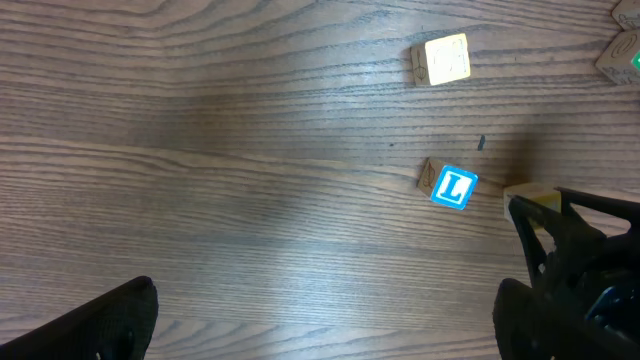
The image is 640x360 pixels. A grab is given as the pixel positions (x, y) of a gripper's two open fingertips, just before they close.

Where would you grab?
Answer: [[421, 220], [461, 136]]

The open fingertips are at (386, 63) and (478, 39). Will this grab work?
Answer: Yes

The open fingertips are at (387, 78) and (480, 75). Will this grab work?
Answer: Yes

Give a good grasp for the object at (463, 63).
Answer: [[428, 23], [442, 98]]

